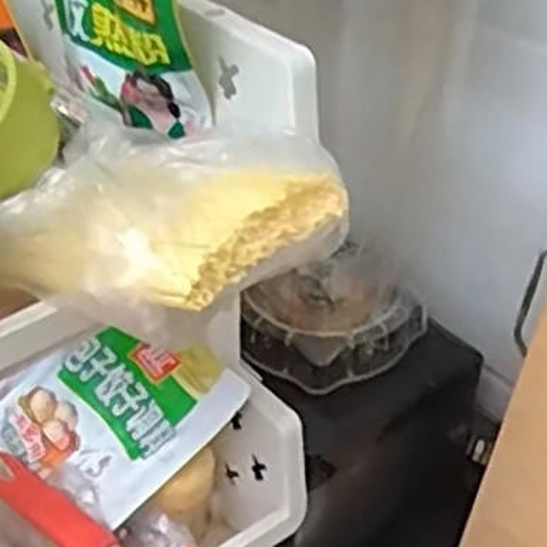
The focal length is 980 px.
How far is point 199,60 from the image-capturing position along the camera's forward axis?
460 mm

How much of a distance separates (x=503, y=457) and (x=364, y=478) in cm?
10.6

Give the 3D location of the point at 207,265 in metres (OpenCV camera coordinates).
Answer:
(-0.024, -0.003, 0.353)

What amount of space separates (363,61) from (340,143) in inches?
3.03

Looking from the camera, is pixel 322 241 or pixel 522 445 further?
pixel 522 445

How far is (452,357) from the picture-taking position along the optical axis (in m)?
0.79

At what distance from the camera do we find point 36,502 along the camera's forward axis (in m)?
0.59

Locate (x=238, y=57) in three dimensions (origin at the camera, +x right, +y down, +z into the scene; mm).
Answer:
(-16, -101, 461)

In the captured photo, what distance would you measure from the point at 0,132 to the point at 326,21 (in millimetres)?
447

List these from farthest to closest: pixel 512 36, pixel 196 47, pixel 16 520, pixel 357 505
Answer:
1. pixel 357 505
2. pixel 512 36
3. pixel 16 520
4. pixel 196 47

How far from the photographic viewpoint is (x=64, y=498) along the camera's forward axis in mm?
589

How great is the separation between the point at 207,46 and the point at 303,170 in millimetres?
91

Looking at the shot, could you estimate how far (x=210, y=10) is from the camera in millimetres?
469

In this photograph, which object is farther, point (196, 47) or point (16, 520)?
point (16, 520)

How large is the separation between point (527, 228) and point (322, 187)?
0.43 m

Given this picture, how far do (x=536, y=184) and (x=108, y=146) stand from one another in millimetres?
442

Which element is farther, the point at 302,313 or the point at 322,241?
the point at 302,313

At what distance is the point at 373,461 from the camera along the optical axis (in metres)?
0.76

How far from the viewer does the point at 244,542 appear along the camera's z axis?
1.910 feet

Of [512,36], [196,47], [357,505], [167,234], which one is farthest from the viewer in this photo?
[357,505]

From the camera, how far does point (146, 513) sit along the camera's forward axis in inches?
23.03

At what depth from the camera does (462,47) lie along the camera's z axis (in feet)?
2.12

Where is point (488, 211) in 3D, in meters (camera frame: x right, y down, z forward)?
(0.168, -0.048, 0.775)
